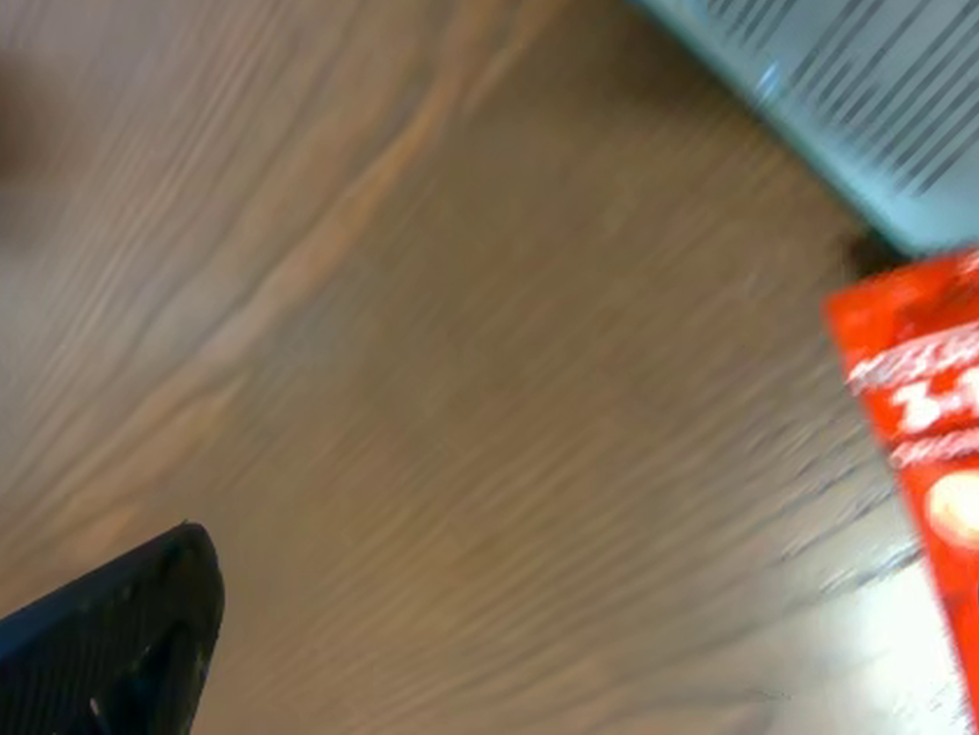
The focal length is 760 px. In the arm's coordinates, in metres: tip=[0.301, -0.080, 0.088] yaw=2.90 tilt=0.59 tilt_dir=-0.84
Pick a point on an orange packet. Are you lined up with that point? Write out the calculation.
Orange packet: pixel (912, 321)
Spot straight below the gripper: (794, 419)
Error right in the image ~ 0.027 m
Error up in the image ~ 0.027 m
Image right, in the arm's axes = (cos(yaw), sin(yaw)) = (cos(2.90), sin(2.90)) = (-0.971, 0.239)
Image up, in the arm's axes = (-sin(yaw), cos(yaw)) = (-0.239, -0.971)
Move = error right * image right + error up * image up = 0.027 * (-0.971, 0.239) + 0.027 * (-0.239, -0.971) = (-0.033, -0.020) m
Goal = tip + move = (0.301, -0.080) + (-0.033, -0.020) = (0.268, -0.100) m
Distance to move = sqrt((-0.033)**2 + (-0.020)**2) = 0.039 m
Lined up (within 0.02 m)? 0.039 >= 0.02, so no
